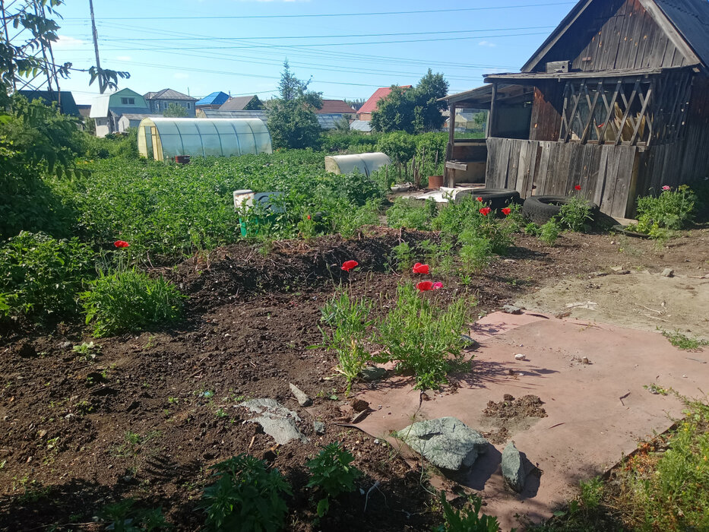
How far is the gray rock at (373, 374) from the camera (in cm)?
395.3
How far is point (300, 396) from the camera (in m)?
3.669
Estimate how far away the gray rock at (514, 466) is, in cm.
274.2
